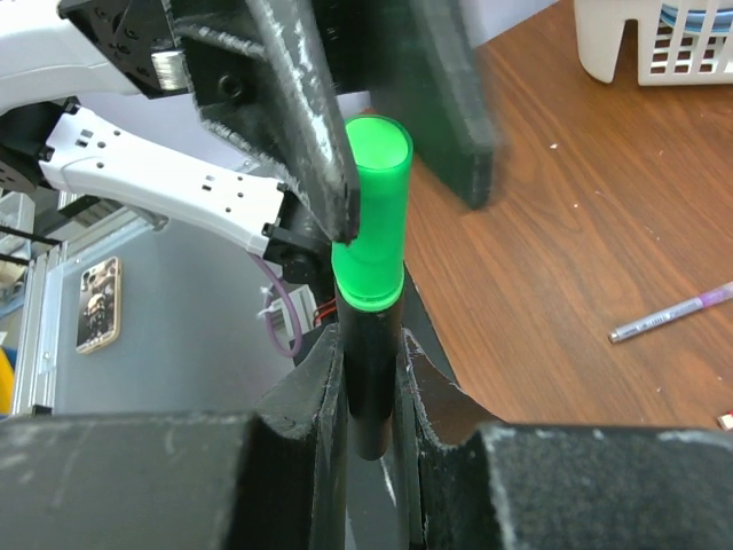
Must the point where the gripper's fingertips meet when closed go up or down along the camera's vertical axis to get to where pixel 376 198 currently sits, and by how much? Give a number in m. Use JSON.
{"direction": "up", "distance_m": 0.033}

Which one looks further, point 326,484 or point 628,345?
point 628,345

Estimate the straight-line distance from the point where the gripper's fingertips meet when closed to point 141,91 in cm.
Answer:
20.8

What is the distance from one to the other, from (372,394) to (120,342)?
63.6cm

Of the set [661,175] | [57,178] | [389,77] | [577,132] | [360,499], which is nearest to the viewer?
[389,77]

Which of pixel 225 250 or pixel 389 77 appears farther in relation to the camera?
pixel 225 250

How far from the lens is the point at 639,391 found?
389mm

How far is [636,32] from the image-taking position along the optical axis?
1.715 ft

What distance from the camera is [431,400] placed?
8.6 cm

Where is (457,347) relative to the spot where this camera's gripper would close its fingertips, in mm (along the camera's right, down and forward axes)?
(86, 50, 316)

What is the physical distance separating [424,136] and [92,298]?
761 millimetres

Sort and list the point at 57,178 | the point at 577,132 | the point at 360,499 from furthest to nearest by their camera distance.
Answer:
the point at 577,132, the point at 360,499, the point at 57,178

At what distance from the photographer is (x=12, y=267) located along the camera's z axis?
223.3 centimetres

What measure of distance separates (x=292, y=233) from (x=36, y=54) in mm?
216

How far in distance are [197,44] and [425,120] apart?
71 mm

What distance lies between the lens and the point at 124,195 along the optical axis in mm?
399

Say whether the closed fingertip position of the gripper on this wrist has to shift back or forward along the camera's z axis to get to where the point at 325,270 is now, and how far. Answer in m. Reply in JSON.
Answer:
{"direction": "forward", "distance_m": 0.302}

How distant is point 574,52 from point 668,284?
33.9 centimetres

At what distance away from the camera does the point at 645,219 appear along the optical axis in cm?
45.0

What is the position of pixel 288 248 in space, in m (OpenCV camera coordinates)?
(-0.082, -0.032, 0.420)

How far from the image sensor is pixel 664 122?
488 millimetres

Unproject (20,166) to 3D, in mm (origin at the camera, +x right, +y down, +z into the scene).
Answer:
(-288, -94, 361)

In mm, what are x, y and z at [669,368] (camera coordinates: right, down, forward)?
(256, 75, 388)

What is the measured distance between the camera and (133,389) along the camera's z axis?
0.597 metres

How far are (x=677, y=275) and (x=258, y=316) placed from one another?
46.0 cm

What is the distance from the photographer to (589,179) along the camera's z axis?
49.2cm

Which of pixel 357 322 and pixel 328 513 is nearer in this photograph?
pixel 328 513
